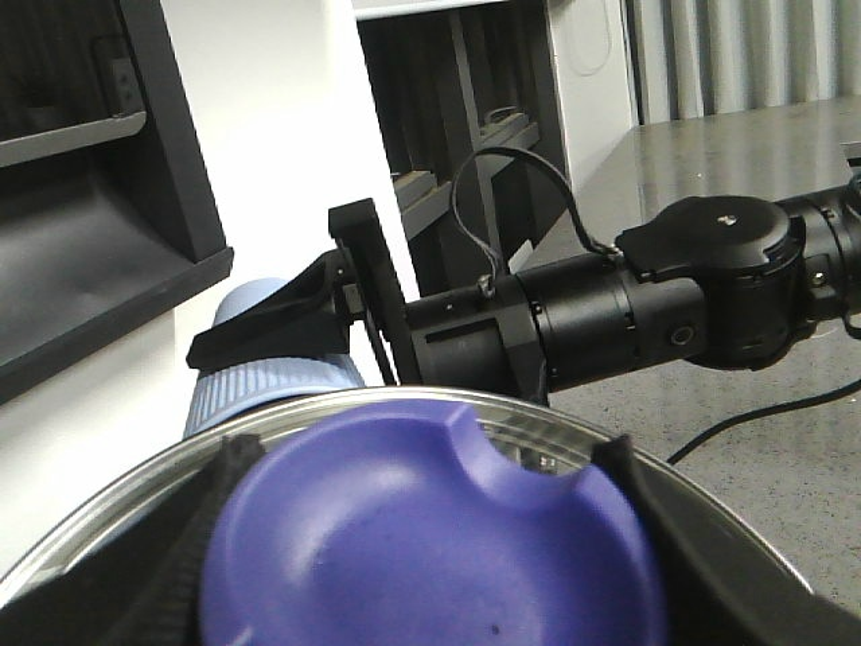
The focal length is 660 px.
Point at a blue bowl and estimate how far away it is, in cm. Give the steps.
Location: (384, 530)
Edge pixels: (218, 522), (639, 522)
Span in the image = 639 − 218 = 421 px
Actual span ≈ 5.3 cm
Distance = focal length × actual span / span in the image = 660 × 5.3 / 421 = 8.3 cm
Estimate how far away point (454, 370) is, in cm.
27.0
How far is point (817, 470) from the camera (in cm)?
62.7
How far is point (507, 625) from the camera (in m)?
0.079
